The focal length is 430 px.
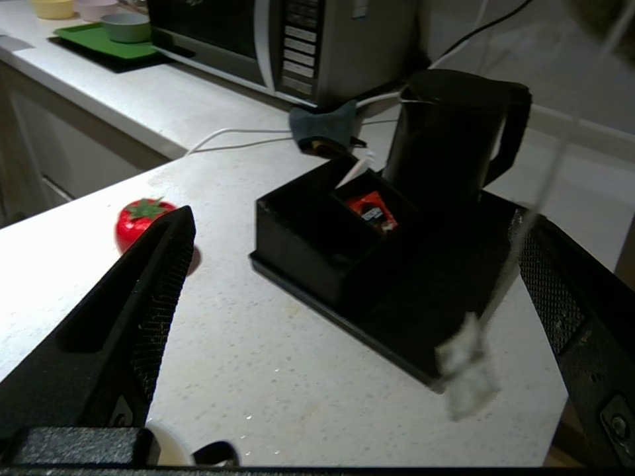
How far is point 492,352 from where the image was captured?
1.407 feet

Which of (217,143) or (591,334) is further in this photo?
(217,143)

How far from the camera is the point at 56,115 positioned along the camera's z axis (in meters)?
0.991

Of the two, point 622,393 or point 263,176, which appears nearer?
point 622,393

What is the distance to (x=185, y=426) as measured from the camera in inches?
13.42

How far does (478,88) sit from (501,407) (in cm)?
33.4

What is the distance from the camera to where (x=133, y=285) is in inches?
3.36

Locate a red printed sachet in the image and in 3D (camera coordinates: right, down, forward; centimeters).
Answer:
(372,209), at (6.4, -3.5, 51.0)

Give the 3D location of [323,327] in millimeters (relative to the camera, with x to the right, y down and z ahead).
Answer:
(5, 90, 434)

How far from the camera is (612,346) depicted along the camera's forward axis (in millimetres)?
74

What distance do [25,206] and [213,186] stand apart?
124.6 centimetres

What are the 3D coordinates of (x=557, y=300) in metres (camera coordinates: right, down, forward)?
(0.052, 0.014, 0.093)

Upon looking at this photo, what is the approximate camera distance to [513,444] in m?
0.358

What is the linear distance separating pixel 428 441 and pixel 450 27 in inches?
30.68

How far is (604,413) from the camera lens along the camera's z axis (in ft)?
0.251

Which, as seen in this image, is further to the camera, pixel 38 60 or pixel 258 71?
pixel 38 60

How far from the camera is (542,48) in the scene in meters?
0.823

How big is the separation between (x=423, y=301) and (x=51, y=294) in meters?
0.387

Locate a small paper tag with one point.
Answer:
[466, 371]
